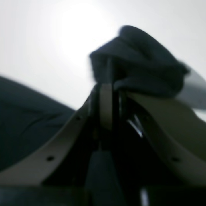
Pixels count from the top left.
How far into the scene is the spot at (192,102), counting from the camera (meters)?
0.150
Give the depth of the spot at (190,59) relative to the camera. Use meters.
0.160
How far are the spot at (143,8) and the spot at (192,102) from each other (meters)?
0.131
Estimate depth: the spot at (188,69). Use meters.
0.159
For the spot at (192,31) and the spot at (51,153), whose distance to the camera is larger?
spot at (192,31)
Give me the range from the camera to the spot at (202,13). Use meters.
0.157
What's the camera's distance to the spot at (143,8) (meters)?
0.193
